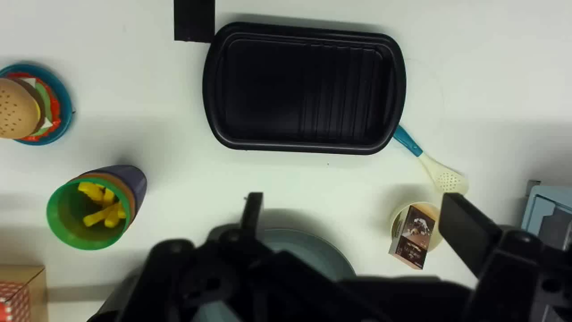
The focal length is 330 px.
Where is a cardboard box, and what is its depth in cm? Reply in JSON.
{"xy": [412, 236], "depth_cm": 46.5}
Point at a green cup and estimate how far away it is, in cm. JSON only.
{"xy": [70, 205], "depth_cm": 36.7}
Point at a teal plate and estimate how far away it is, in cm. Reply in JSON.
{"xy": [314, 251], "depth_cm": 48.5}
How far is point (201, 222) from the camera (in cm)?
47.6
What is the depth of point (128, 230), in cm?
47.0
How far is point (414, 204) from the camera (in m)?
0.479
